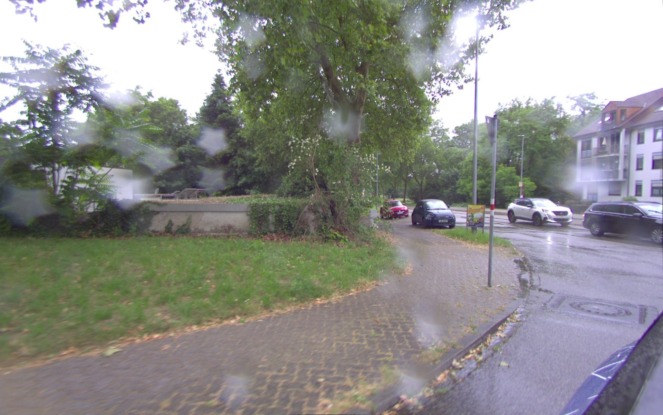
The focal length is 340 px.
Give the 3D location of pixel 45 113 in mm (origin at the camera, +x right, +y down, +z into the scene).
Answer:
(-7800, -2397, 9483)

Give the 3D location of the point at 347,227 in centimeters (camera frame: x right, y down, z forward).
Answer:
(61, 65, 995)

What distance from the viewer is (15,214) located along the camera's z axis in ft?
29.0

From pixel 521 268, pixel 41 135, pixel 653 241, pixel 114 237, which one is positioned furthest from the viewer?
pixel 653 241

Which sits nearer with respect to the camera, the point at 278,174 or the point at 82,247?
the point at 82,247

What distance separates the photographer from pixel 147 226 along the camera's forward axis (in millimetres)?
9785

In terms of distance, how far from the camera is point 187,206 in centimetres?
975

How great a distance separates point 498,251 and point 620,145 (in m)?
39.4

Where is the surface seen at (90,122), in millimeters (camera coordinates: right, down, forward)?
(-7199, -2362, 10458)

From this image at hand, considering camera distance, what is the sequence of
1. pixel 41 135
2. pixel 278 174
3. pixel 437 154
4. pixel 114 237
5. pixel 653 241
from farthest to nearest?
pixel 437 154
pixel 278 174
pixel 653 241
pixel 41 135
pixel 114 237

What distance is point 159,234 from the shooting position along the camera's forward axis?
9512 mm

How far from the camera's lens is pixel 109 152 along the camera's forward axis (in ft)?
32.0

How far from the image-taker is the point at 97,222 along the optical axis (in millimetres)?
9515

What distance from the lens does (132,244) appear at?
7.63 m

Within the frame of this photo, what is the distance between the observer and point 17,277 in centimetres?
472

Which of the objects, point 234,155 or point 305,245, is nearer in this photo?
point 305,245

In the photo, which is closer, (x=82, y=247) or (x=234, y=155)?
(x=82, y=247)

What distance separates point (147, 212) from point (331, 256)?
5794mm

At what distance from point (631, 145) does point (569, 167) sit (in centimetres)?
1464

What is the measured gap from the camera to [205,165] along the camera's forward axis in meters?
38.7

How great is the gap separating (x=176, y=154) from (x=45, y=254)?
3362cm

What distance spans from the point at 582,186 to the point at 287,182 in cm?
5448

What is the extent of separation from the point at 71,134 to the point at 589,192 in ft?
174
